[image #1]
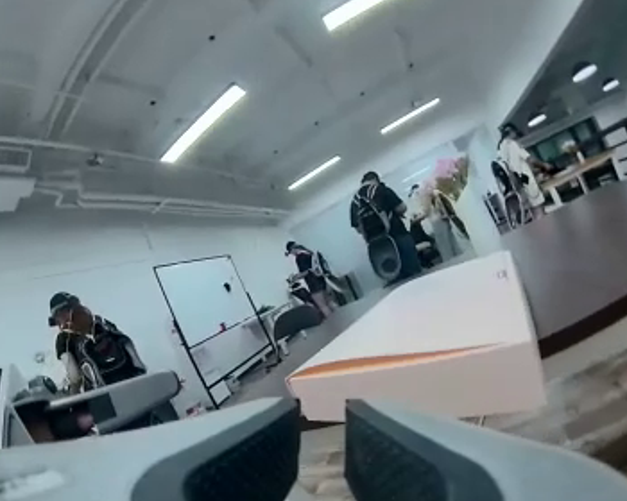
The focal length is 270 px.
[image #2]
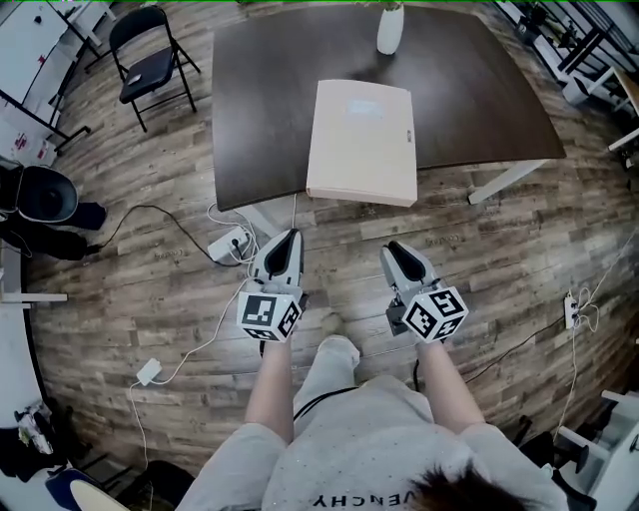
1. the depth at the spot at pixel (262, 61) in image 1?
Roughly 3.24m
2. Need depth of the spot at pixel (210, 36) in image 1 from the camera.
Roughly 2.52m
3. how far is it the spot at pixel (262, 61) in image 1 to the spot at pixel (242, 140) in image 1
Roughly 1.79m
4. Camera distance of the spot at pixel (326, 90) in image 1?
Roughly 4.46m
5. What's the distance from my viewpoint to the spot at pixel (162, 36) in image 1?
Roughly 2.20m
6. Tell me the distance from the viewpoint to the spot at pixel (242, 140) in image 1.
Roughly 4.85m
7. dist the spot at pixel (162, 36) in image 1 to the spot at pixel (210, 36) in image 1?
Roughly 0.54m
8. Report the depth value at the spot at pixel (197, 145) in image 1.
Roughly 4.34m
